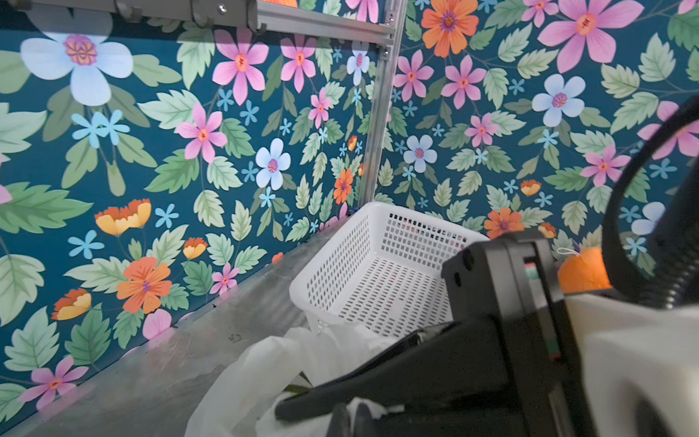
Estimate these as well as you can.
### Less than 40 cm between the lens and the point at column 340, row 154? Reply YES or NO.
NO

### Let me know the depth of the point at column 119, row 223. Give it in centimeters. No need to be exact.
Maybe 39 cm.

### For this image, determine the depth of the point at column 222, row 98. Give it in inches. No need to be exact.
It's roughly 18 in from the lens.

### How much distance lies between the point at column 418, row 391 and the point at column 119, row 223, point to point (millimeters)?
They're about 421 mm apart.

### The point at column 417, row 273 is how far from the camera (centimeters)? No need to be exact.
Around 66 cm.

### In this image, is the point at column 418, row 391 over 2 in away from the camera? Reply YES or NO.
YES

